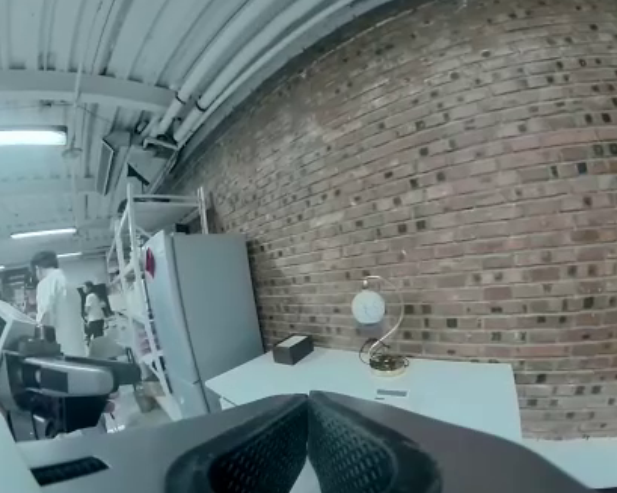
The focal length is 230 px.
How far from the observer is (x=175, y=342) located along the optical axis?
1.118 metres

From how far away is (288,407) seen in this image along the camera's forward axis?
79 millimetres

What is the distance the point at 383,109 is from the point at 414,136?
0.205 metres

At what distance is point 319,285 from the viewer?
1.221 meters

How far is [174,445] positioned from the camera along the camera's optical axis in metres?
0.044

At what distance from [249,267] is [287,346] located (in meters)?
0.727

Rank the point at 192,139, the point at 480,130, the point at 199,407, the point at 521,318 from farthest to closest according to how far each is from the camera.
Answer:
the point at 192,139 → the point at 199,407 → the point at 480,130 → the point at 521,318

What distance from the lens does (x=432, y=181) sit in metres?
0.850

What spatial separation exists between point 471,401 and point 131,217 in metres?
2.087

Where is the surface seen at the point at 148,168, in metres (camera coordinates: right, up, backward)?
(-1.777, 0.925, -2.254)

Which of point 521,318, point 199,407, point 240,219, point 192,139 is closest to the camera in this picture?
point 521,318

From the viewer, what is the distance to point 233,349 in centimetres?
127.0

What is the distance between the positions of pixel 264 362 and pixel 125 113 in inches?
101.37

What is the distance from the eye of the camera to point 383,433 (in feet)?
0.176

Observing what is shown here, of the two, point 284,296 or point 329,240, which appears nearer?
point 329,240

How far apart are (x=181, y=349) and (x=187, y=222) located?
4.905 feet

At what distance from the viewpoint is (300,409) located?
0.277 feet

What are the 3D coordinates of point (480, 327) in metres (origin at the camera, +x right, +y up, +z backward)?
(0.672, -0.298, -0.723)

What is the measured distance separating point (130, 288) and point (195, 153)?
146.8 cm

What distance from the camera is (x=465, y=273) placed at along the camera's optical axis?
30.41 inches

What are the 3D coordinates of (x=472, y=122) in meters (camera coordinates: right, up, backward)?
(0.622, 0.496, -0.731)

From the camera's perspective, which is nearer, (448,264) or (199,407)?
(448,264)

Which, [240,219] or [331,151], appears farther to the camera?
[240,219]
